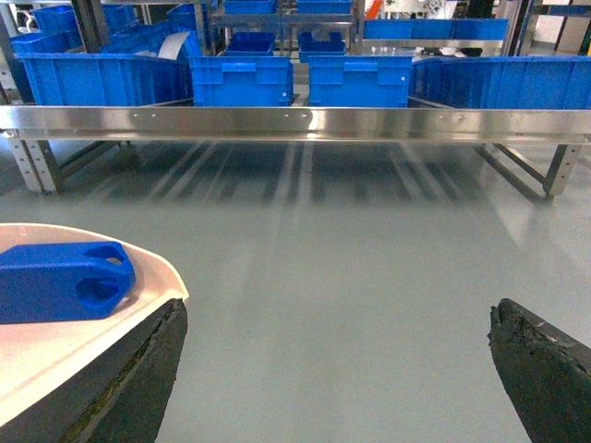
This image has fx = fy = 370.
Q1. am i right that the surface at [108, 330] is further from camera than the surface at [220, 180]
A1. Nope.

Q2. Find the distance between the surface at [109, 281] and the camera. Use cm. No need to be exact.
A2. 26 cm.

Q3. Is the surface at [90, 23] at less than 70 cm from the camera?
A3. Nope.

Q4. Estimate depth: the surface at [530, 189]. Use cm. No need to be exact.
A4. 142 cm.

Q5. For this image, is the camera closer to the surface at [166, 352] or not, when compared with the surface at [354, 101]?
A5. Yep.

Q6. How far is the surface at [530, 189] from the surface at [354, 101]? Use cm. No need to be exact.
A6. 80 cm.

